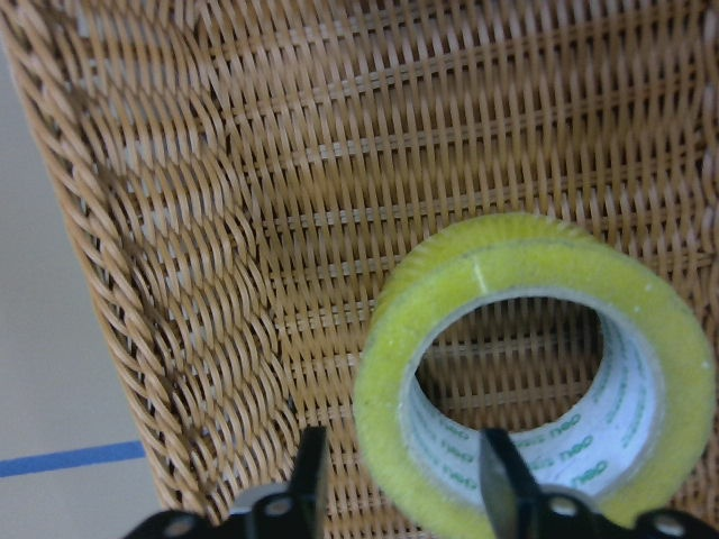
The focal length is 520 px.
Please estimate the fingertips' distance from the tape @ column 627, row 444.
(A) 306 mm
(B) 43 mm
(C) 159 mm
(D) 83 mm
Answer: D
